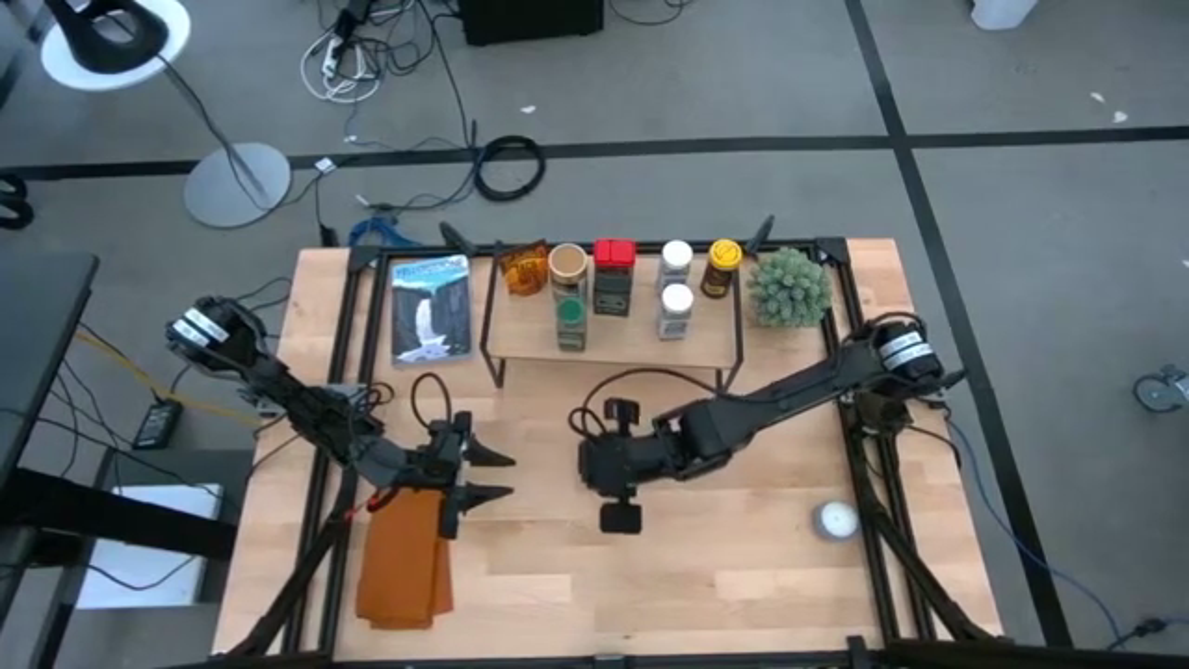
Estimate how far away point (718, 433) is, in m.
0.680
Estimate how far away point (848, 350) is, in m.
0.655
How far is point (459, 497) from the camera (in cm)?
83.5
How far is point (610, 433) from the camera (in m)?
0.831
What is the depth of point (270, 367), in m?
0.714
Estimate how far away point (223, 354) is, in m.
0.717
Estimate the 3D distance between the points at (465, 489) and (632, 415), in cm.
25.8
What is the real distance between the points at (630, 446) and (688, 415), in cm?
8.0
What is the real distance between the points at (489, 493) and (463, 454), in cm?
7.9
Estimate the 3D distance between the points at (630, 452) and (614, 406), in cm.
16.9
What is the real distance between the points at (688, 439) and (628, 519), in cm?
17.0
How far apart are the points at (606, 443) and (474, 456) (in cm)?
28.6
